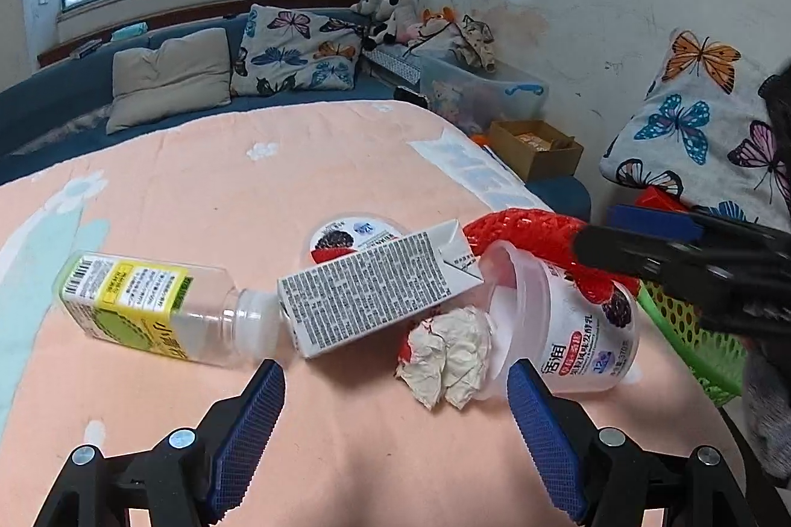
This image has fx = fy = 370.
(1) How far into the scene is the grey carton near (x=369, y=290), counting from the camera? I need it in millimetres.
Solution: Approx. 184 mm.
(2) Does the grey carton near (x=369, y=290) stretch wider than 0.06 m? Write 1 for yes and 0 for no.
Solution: 0
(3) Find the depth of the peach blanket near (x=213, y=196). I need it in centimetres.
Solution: Approx. 34.1 cm.
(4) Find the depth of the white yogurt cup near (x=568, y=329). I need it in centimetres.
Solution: Approx. 17.0 cm.
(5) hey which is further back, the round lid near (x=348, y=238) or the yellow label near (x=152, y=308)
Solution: The round lid.
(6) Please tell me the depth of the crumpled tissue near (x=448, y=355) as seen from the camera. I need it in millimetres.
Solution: Approx. 193 mm.
